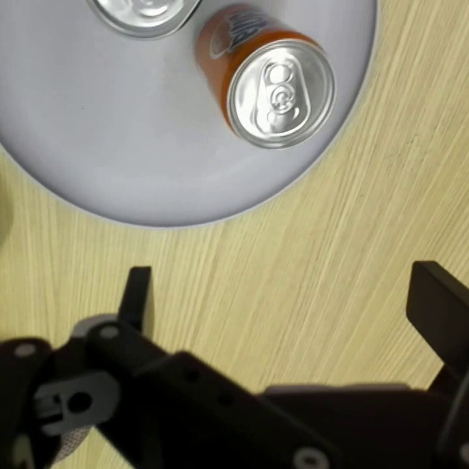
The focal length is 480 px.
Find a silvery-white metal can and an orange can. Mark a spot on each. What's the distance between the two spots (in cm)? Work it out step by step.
Silvery-white metal can: at (148, 20), depth ≈ 20.6 cm
Orange can: at (264, 64), depth ≈ 22.1 cm
Difference across the image ≈ 5.4 cm
Depth difference = 22.1 - 20.6 = 1.5 cm
Total distance = √(difference across the image² + depth difference²) = √(5.4² + 1.5²) = 5.6 cm
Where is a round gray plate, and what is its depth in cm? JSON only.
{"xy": [93, 98], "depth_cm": 32.6}
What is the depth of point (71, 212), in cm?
37.4
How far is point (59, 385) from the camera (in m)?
0.099
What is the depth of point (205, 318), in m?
0.450
